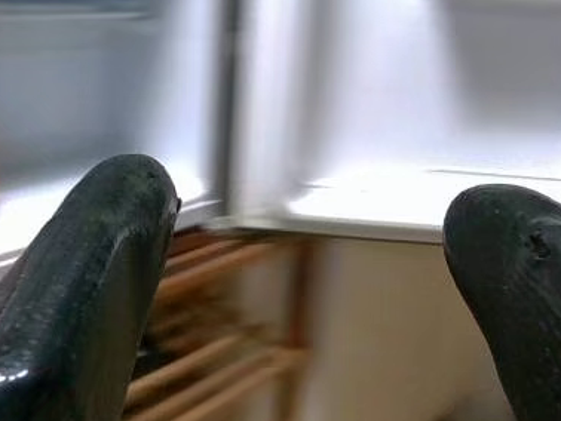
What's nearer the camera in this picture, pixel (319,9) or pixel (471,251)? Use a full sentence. Between pixel (319,9) and pixel (471,251), the lens is nearest to pixel (471,251).
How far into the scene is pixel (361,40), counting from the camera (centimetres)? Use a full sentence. Pixel (361,40) is at a depth of 53.7 centimetres.
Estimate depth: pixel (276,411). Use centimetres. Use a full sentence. Looking through the camera, pixel (276,411) is about 84.1 centimetres away.
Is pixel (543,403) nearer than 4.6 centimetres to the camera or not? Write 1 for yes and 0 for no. 0
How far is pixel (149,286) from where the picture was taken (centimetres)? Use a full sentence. From the viewpoint of this photo, pixel (149,286) is 8.8 centimetres away.
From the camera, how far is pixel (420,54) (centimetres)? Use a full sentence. From the lens, pixel (420,54) is about 53.6 centimetres away.
